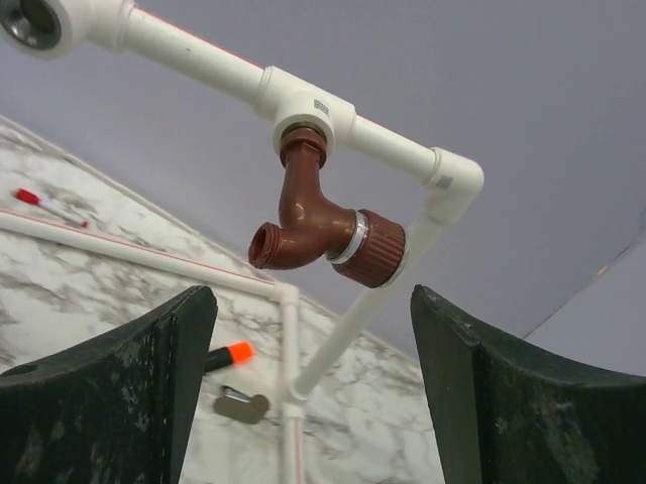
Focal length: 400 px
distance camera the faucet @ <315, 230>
The faucet @ <315, 230> has a depth from the camera of 183 mm.

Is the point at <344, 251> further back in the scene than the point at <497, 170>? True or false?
false

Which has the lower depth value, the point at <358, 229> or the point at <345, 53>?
Out of the point at <358, 229> and the point at <345, 53>, closest to the camera is the point at <358, 229>.

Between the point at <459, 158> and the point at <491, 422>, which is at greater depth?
Depth comparison of the point at <459, 158> and the point at <491, 422>: the farther is the point at <459, 158>.

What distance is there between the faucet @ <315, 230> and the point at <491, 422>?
The straight-line distance between the faucet @ <315, 230> and the point at <491, 422> is 121 mm.

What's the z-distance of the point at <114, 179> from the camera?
The distance between the lens and the point at <114, 179> is 700 mm.

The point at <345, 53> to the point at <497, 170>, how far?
The direct distance between the point at <345, 53> and the point at <497, 170> works out to 256 mm.

